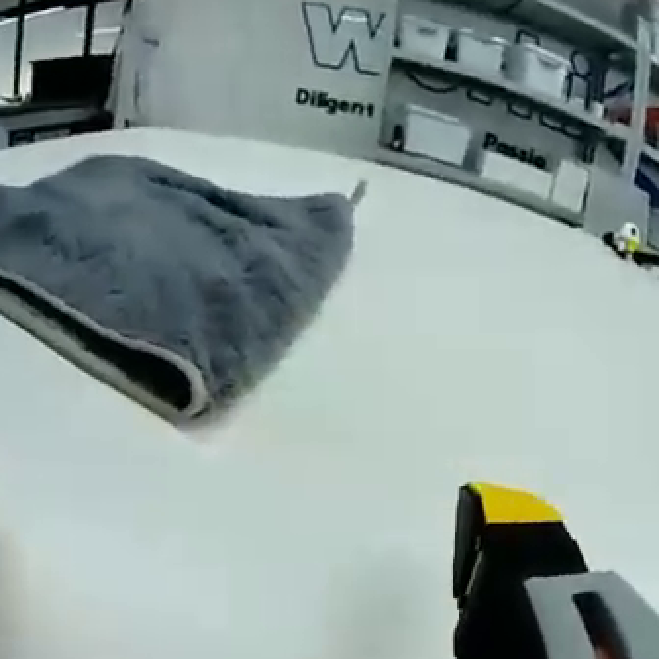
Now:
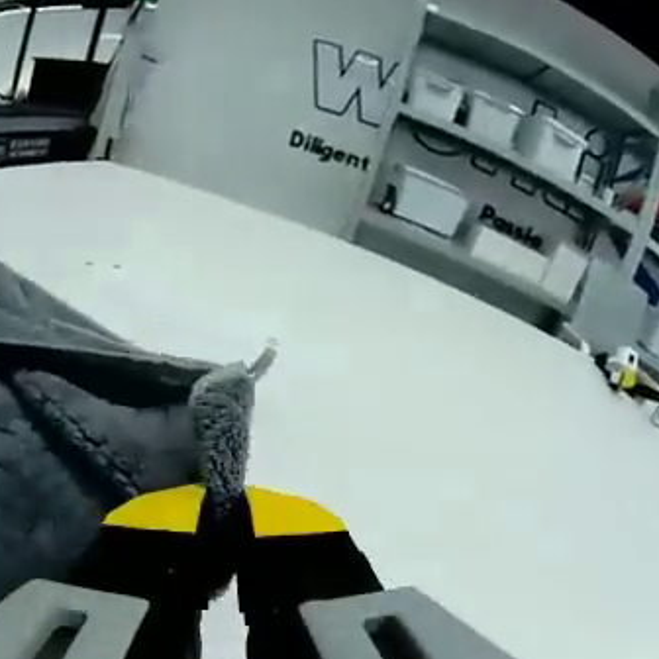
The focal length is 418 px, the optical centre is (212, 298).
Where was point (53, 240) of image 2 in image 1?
hidden
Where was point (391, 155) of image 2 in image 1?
[393, 98]
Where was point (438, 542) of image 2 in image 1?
[506, 289]
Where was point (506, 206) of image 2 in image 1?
[507, 132]
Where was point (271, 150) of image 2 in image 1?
[281, 108]
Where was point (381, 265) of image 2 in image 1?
[407, 175]
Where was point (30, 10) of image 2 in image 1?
[17, 18]
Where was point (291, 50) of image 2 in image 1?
[282, 15]
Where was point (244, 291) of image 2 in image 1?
[316, 184]
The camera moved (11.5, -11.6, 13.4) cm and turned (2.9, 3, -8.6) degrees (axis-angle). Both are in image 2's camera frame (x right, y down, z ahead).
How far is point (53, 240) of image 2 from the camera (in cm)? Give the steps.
Match in image 1: hidden, so can't triangulate
Estimated depth ~ 51.8 cm
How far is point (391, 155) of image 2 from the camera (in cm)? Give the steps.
Match in image 1: (393, 98)
Lens distortion: too large to triangulate
Estimated depth ~ 223.5 cm
